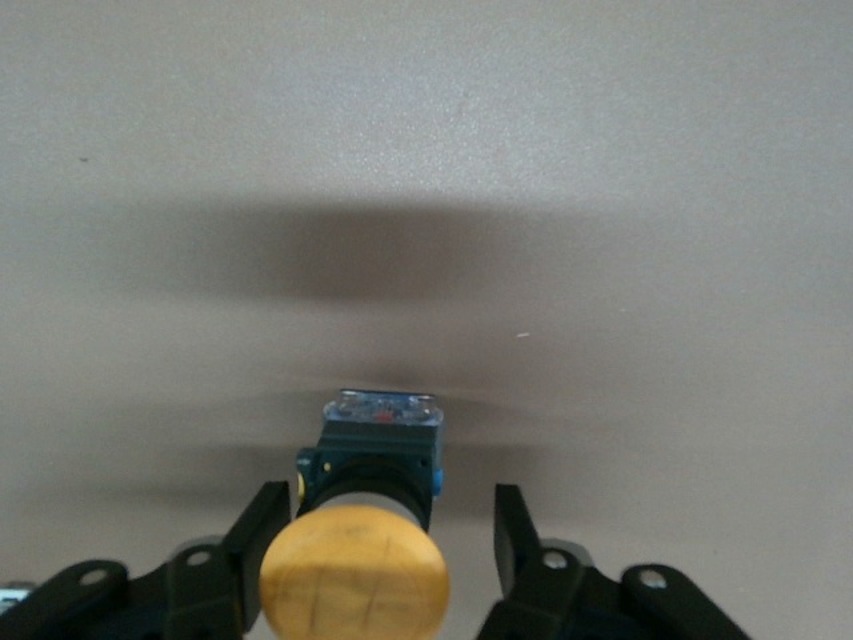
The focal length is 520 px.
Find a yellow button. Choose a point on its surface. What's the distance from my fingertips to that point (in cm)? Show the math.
Where the fingertips would meet: pixel (395, 509), depth ≈ 16.4 cm
Yellow button: pixel (357, 580), depth ≈ 9.9 cm
Ahead = object depth − fingertip depth = 9.9 − 16.4 = -6.5 cm
Right of the fingertips ≈ -0.3 cm
Down from the fingertips ≈ -1.0 cm
Distance = √(ahead² + right² + down²) = √((-6.5)² + (-0.3)² + (-1.0)²) = 6.6 cm
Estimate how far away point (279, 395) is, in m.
0.172
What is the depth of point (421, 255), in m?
0.163
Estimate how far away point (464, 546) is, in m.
0.186
